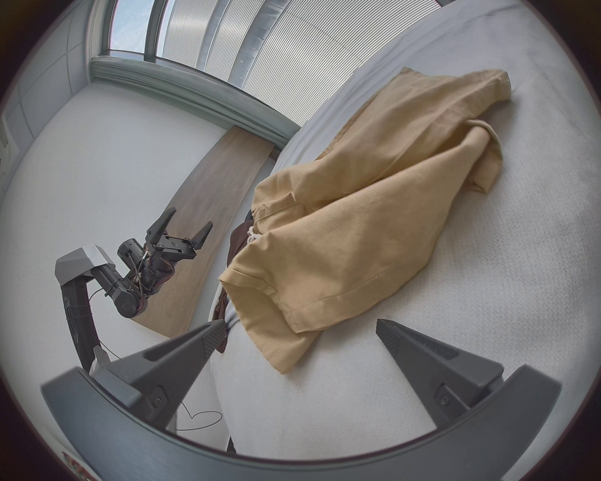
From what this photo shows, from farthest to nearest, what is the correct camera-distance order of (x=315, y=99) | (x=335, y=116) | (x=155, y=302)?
1. (x=315, y=99)
2. (x=155, y=302)
3. (x=335, y=116)

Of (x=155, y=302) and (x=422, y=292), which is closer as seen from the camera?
(x=422, y=292)

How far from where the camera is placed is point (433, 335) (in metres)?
0.07

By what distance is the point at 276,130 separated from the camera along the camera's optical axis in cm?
110.9

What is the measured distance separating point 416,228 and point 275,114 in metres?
1.33

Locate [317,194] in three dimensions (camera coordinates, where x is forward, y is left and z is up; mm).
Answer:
(156, -17, 46)

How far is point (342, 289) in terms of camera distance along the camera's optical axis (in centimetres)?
10.1

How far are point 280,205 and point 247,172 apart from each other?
101.8 cm

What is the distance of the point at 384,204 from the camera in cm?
8.2

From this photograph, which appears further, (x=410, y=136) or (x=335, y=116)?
(x=335, y=116)

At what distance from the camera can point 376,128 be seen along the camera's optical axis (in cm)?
10.1

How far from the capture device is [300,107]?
100.6 cm

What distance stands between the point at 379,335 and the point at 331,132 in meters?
0.43

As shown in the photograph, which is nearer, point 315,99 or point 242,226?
point 242,226

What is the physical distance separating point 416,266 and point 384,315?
4.0cm

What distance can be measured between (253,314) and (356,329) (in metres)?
0.10

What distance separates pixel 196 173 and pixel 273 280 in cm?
109.2

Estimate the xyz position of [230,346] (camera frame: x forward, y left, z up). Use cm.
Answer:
(32.5, 16.5, -25.0)

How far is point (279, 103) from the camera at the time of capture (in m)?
0.99

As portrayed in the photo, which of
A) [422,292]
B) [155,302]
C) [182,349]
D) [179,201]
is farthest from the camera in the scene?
[179,201]

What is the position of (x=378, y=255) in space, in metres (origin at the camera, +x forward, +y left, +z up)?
(0.091, -0.047, -0.008)

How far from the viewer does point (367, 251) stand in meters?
0.09

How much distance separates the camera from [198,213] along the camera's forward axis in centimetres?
84.8
